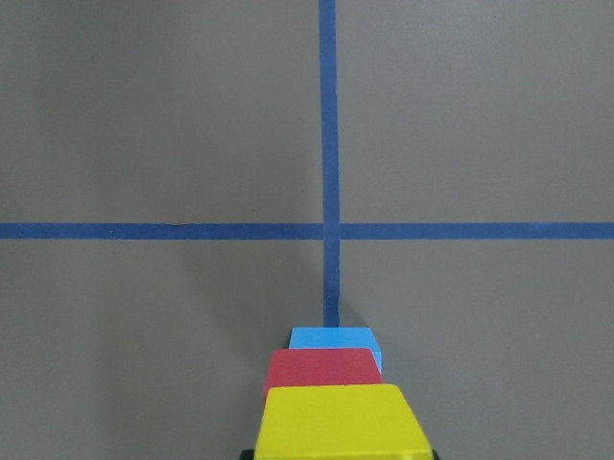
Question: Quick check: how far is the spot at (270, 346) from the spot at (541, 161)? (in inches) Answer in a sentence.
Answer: I get 8 inches.

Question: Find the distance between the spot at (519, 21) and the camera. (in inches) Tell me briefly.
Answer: Looks like 10 inches.

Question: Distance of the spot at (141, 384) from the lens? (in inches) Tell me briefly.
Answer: Estimated at 11 inches.

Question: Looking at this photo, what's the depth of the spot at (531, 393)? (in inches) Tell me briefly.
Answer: Estimated at 11 inches.

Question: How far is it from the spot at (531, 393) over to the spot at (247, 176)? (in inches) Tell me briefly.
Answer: Around 9 inches, point to point.

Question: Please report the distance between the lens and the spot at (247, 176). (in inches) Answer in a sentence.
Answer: That's 11 inches.

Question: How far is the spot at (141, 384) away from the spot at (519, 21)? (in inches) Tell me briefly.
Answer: About 13 inches.

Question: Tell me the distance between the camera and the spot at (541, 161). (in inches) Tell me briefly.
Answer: 11 inches from the camera.

